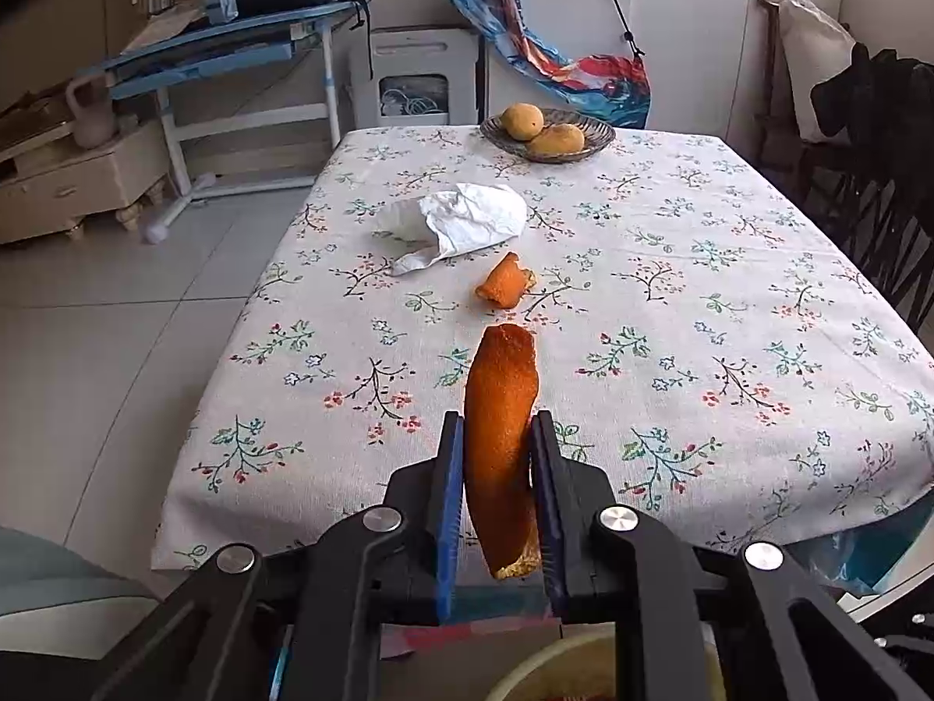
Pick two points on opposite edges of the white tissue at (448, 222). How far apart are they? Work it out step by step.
Real span ≈ 9.8 cm
Edge pixels: (400, 238), (523, 199)
Span in pixels = sqrt((523 - 400)^2 + (238 - 199)^2) = 129 px
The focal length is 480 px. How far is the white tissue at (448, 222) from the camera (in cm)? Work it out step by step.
Depth = focal length * real span / span in pixels = 480 * 9.8 / 129 = 36.5 cm
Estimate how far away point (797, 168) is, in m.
1.124
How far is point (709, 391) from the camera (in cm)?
24.2
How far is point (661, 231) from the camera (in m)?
0.382
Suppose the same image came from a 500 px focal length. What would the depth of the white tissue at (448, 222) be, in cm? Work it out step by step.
Depth = focal length * real span / span in pixels = 500 * 9.8 / 129 = 38.0 cm
